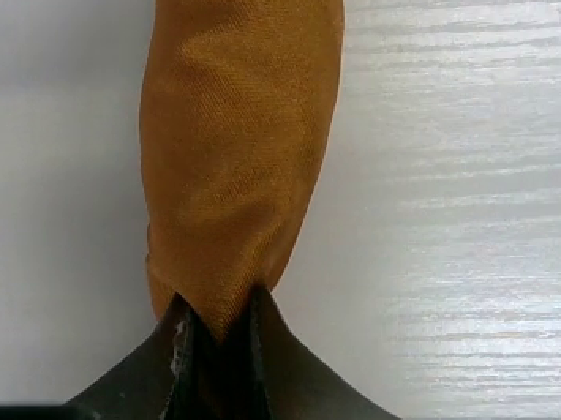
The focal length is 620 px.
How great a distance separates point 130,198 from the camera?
0.161 meters

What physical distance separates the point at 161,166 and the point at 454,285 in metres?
0.079

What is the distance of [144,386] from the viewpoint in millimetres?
87

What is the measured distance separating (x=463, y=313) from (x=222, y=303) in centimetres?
6.7

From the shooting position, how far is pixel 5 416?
34 millimetres

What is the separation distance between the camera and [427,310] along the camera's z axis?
15.9cm

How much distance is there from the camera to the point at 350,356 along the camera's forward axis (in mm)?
162

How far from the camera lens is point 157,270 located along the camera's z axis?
0.133m

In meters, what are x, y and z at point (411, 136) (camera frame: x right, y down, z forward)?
(0.032, -0.018, 0.155)

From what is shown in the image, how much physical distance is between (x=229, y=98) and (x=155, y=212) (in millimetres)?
29

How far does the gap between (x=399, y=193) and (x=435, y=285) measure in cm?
2.5

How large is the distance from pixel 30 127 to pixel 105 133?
21 millimetres

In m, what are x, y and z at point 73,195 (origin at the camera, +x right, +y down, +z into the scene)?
(-0.055, -0.004, 0.162)

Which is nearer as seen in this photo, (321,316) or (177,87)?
(177,87)

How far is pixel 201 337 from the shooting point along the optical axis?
0.123 metres

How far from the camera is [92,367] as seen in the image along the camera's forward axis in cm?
16.7

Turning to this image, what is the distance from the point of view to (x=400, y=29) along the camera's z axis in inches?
5.98

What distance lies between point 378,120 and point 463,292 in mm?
48

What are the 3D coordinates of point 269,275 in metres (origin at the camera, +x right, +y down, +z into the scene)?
(-0.003, 0.014, 0.136)

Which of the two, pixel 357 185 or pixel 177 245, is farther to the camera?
pixel 357 185

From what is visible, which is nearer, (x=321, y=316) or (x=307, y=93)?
(x=307, y=93)
